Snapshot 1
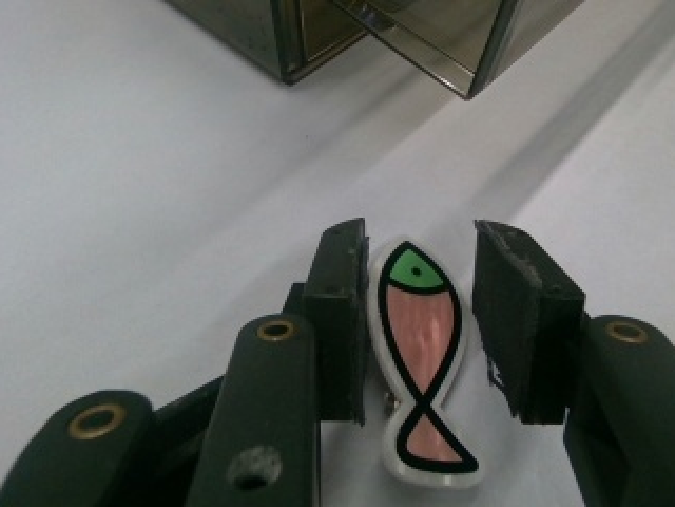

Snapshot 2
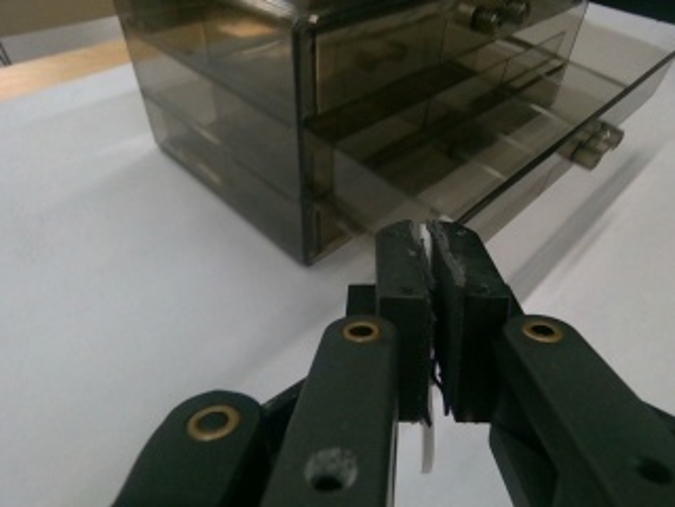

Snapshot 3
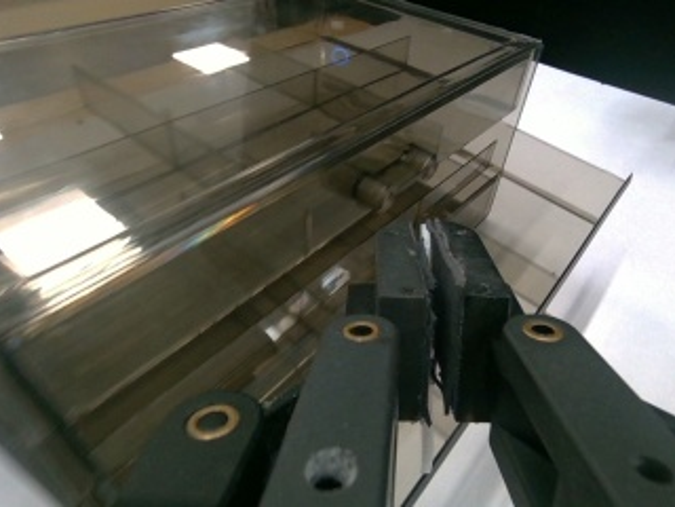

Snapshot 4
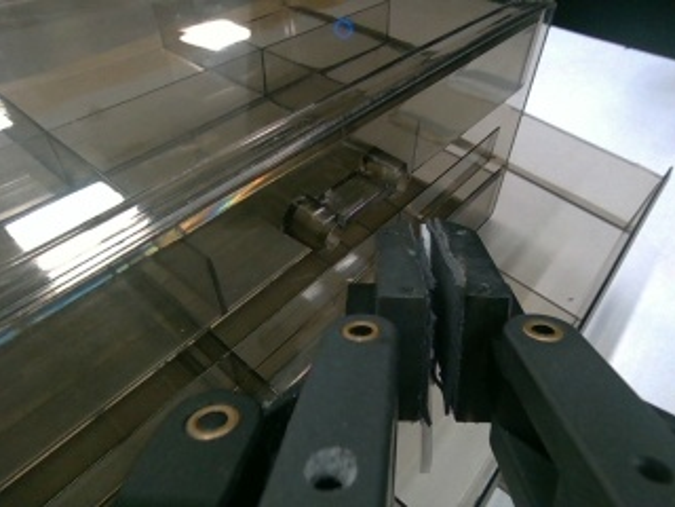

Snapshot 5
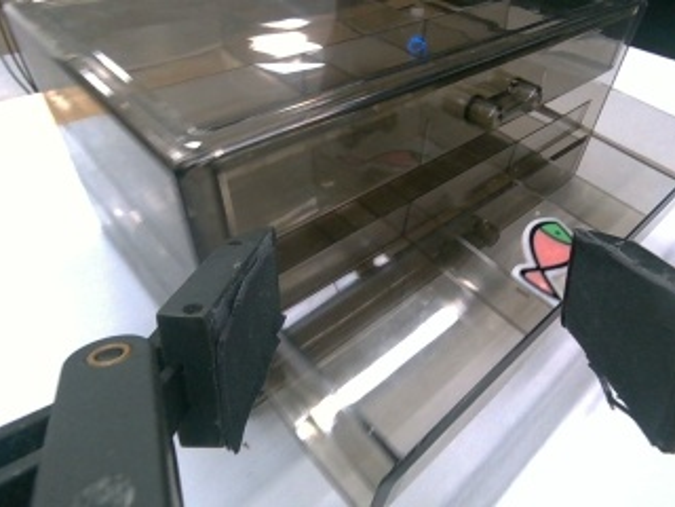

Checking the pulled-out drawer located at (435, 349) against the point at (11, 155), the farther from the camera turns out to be the point at (11, 155).
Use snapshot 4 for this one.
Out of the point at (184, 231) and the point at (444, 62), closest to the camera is the point at (184, 231).
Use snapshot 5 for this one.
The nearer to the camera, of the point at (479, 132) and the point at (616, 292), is the point at (616, 292).
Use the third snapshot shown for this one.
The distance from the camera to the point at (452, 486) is 6.3 in.
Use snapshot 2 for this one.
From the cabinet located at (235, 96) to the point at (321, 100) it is 1.6 in.
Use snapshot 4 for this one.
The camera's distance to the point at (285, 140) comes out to 3.7 in.
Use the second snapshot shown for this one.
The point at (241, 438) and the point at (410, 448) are 4.3 in apart.
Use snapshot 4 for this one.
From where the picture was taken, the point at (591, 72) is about 14.1 in away.
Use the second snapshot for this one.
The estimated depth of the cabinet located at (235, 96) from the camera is 7.1 in.
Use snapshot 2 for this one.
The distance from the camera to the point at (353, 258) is 8.4 in.
